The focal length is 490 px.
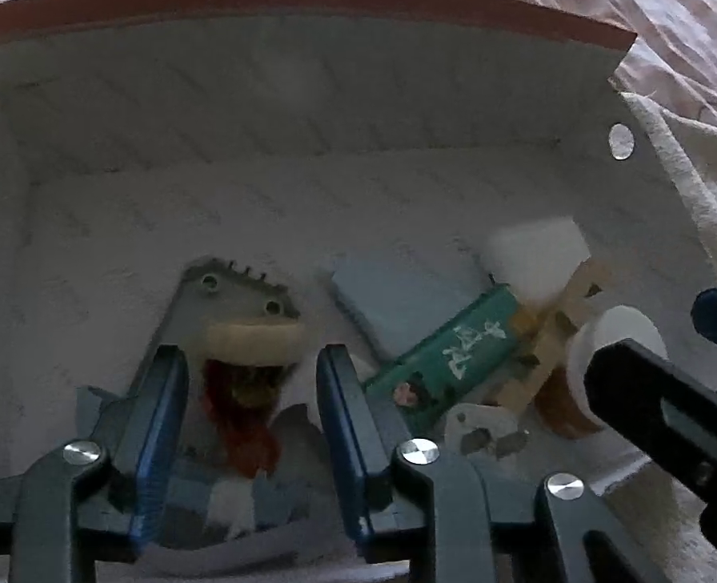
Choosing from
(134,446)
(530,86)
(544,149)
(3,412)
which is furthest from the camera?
(544,149)

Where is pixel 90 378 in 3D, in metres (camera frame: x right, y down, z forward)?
(-0.088, 0.032, 0.147)

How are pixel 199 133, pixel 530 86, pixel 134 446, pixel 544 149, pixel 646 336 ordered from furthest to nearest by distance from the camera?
pixel 544 149 → pixel 530 86 → pixel 199 133 → pixel 646 336 → pixel 134 446

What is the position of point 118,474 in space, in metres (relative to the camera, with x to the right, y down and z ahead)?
(-0.038, 0.032, 0.071)

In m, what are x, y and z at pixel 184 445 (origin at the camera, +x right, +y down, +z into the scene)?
(-0.051, 0.048, 0.138)

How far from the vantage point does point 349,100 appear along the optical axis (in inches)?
7.43

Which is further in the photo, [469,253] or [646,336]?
[469,253]

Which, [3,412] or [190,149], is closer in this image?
[3,412]

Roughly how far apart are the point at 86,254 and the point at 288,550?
0.13 meters

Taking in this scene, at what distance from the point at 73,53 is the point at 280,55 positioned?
7.3 cm

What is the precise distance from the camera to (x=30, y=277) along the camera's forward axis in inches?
6.13

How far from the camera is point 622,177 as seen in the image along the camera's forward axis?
22.1 cm

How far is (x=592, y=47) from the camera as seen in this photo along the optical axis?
186 millimetres

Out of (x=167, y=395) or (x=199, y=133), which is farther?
(x=199, y=133)

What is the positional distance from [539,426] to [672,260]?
10.1 cm

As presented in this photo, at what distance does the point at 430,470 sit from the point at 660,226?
19.1cm

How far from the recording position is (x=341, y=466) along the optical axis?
8.9 centimetres

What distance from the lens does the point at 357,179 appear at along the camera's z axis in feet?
0.69

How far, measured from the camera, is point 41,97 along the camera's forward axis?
0.449ft

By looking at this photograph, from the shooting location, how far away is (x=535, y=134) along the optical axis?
0.24 m

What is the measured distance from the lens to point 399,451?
3.37 inches

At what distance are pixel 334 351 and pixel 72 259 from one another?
11.3 cm

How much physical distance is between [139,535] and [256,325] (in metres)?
0.08
